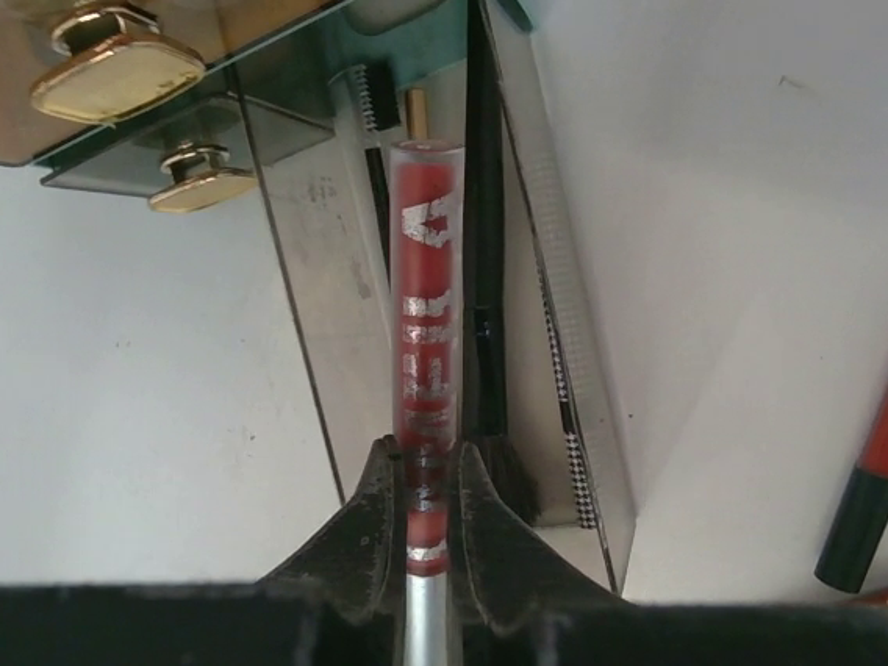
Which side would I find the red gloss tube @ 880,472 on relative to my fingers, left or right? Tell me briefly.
To line up with the red gloss tube @ 880,472, the gripper must shift right.
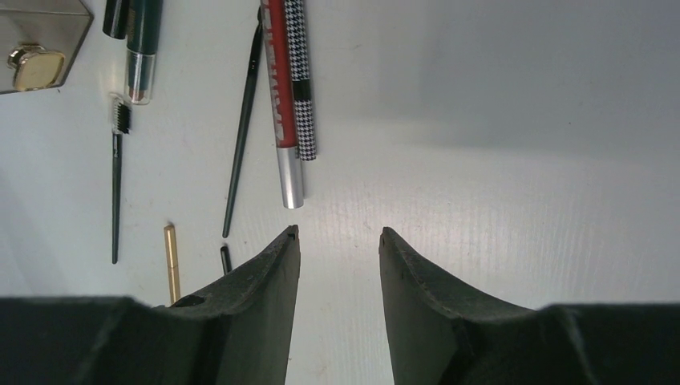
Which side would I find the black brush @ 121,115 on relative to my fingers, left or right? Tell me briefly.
To line up with the black brush @ 121,115, the gripper must shift left.
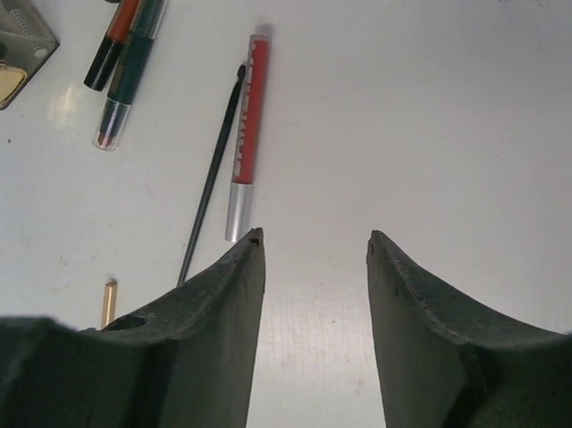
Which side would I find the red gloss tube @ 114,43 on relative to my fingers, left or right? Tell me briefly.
To line up with the red gloss tube @ 114,43, the gripper must shift left.
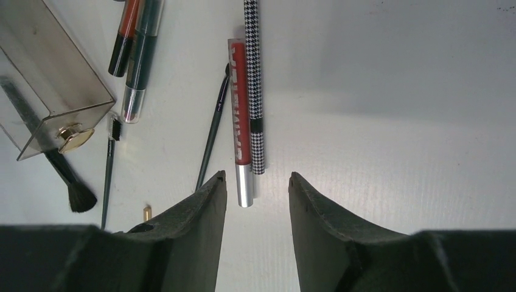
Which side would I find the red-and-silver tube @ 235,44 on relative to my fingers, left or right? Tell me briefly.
To line up with the red-and-silver tube @ 235,44, the gripper must shift left.
